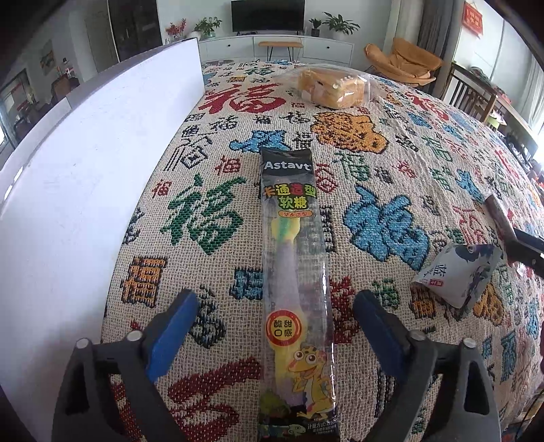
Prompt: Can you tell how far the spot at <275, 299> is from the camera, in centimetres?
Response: 10.8 centimetres

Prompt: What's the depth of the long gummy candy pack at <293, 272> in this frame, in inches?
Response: 4.5 inches

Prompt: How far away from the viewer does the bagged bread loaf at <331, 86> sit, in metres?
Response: 0.195 metres

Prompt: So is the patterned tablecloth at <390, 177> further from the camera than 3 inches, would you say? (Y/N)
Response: Y

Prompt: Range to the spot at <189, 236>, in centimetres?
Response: 13.5 centimetres

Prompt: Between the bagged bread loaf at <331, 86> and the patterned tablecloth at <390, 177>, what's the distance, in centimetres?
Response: 13.0 centimetres

